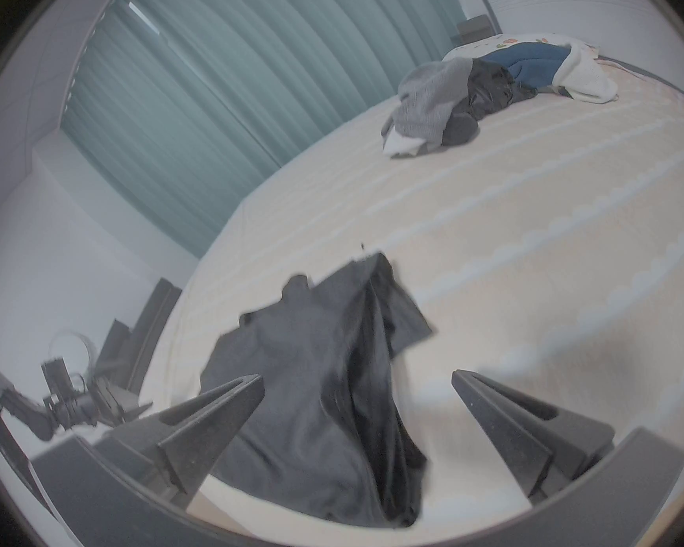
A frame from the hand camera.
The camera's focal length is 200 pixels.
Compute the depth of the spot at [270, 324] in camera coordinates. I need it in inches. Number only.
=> 8.9
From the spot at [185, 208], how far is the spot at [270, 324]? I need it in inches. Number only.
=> 88.0
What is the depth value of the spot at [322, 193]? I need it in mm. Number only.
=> 444
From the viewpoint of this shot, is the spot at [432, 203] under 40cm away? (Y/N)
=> Y
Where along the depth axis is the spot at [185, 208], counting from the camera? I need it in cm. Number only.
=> 171.9
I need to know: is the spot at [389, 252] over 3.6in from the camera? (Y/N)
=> Y
